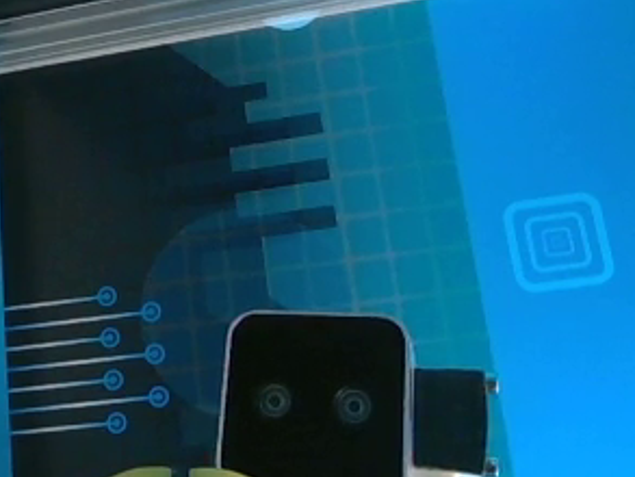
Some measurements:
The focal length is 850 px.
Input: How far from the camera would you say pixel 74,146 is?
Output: around 77.5 centimeters
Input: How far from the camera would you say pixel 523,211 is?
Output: around 74.7 centimeters
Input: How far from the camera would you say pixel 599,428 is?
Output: around 70.9 centimeters
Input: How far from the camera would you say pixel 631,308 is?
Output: around 72.7 centimeters
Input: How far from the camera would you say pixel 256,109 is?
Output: around 77.4 centimeters
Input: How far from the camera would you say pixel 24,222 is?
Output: around 76.1 centimeters
